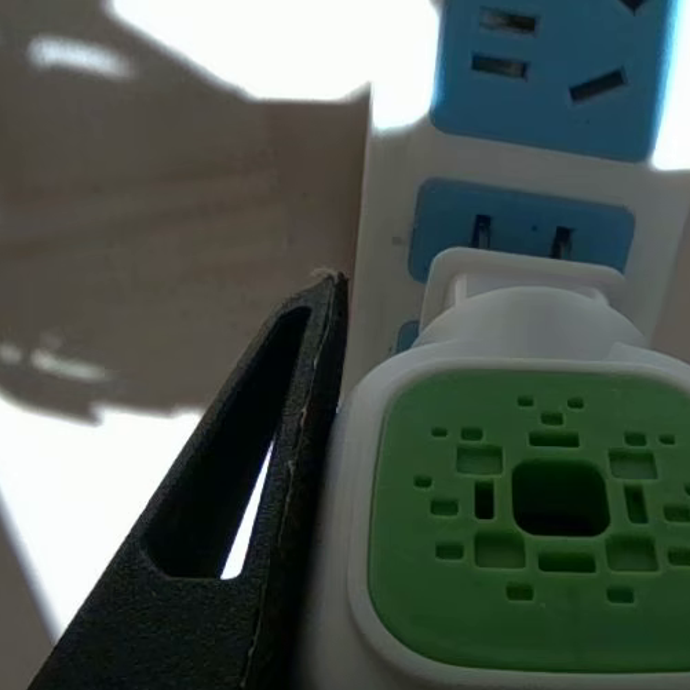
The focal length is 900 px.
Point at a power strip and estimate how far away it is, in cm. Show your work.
Position in the image: (561, 21)
Edges: (374, 92), (660, 126)
Span in the image = √((660 - 374)² + (126 - 92)²) = 288 px
Actual span ≈ 4.3 cm
Distance = focal length × actual span / span in the image = 900 × 4.3 / 288 = 13.4 cm
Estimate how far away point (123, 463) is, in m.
0.20
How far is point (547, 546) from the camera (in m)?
0.08
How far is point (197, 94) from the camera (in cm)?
15.9
